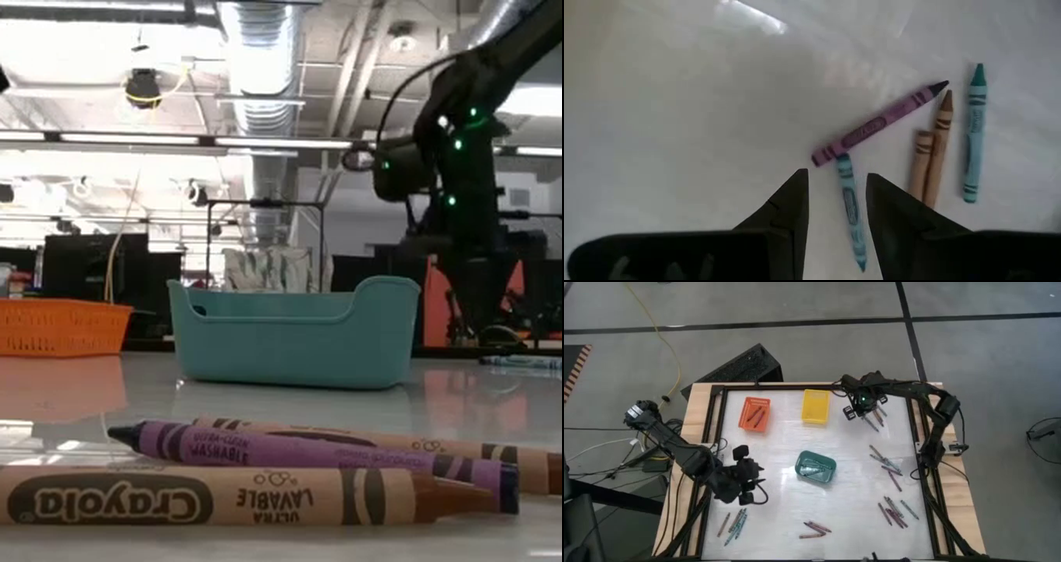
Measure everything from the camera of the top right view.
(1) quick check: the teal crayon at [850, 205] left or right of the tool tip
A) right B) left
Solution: A
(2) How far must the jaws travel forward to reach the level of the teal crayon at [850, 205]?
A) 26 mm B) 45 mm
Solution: B
